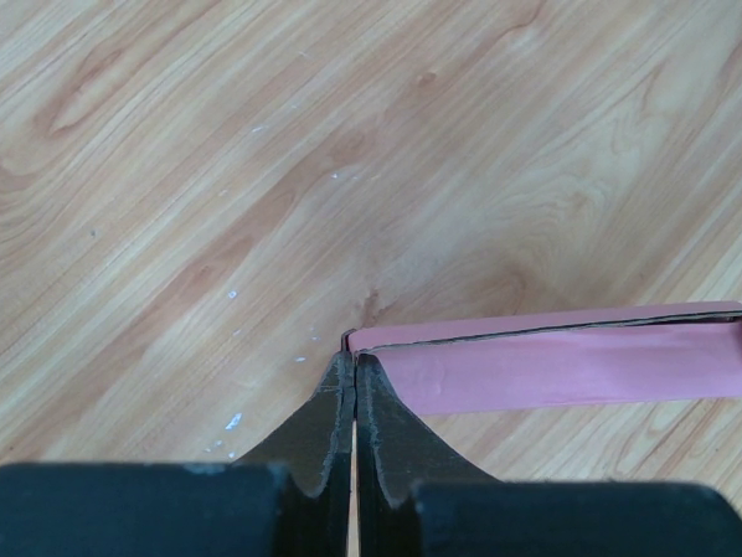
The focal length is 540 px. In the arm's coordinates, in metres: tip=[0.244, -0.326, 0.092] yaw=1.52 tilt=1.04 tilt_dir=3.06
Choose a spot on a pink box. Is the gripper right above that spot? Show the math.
Pink box: pixel (570, 360)
Where the gripper would land: (344, 372)
Offset right in the image ≈ 0.061 m
Offset up in the image ≈ 0.002 m
Image right, in the arm's axes = (cos(yaw), sin(yaw)) = (cos(1.52), sin(1.52)) = (0.051, 0.999)
Image up, in the arm's axes = (-sin(yaw), cos(yaw)) = (-0.999, 0.051)
Move = offset right × image right + offset up × image up = 0.061 × (0.051, 0.999) + 0.002 × (-0.999, 0.051) = (0.001, 0.061) m
New position = tip + move = (0.244, -0.326) + (0.001, 0.061) = (0.245, -0.265) m
Distance to move = √(0.001² + 0.061²) = 0.061 m
Lined up (within 0.02 m)? 0.061 ≥ 0.02, so no
